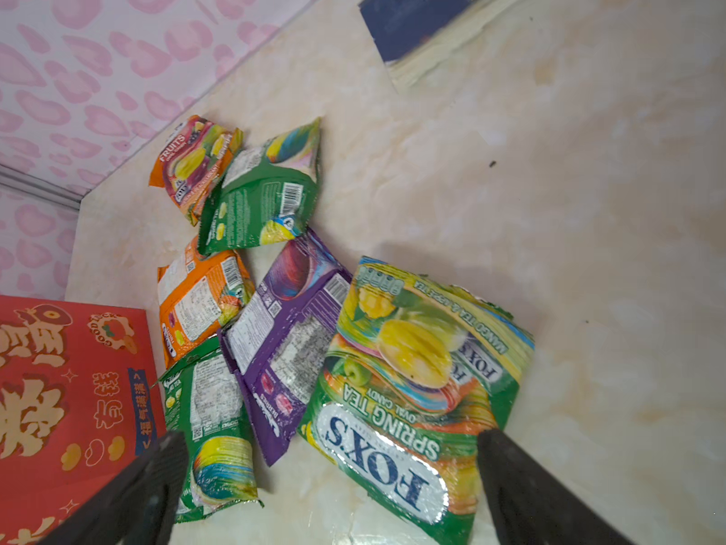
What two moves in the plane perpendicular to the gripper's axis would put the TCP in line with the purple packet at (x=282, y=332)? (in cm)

3.9 cm to the left, 7.8 cm down

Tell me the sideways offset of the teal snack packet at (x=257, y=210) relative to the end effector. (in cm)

6.9 cm to the left

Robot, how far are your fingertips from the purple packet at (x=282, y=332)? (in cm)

around 18.1 cm

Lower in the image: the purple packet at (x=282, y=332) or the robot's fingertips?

the robot's fingertips

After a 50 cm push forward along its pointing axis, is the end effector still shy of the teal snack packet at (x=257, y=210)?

nope

